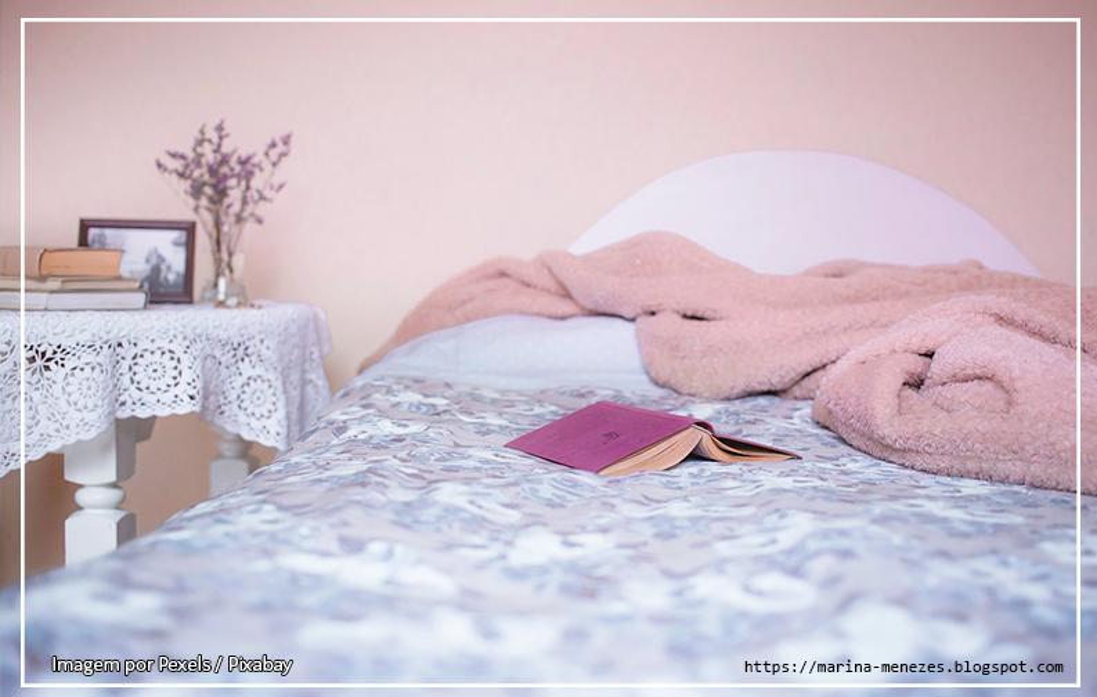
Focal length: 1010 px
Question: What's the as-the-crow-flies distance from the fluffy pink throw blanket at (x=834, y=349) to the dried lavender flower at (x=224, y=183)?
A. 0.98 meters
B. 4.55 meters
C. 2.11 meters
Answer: A

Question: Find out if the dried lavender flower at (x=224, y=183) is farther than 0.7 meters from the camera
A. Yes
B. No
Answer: A

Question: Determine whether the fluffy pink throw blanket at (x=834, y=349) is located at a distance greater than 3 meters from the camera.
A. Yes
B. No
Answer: B

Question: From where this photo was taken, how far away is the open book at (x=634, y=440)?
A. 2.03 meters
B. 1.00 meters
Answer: B

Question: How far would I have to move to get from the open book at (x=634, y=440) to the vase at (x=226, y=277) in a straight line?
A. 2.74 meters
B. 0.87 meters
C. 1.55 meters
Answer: B

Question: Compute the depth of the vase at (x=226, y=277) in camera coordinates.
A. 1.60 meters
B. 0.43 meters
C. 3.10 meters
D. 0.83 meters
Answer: A

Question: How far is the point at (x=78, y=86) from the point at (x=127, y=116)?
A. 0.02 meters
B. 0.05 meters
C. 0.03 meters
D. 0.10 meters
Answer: D

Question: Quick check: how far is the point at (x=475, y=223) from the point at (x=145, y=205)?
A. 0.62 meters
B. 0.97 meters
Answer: A

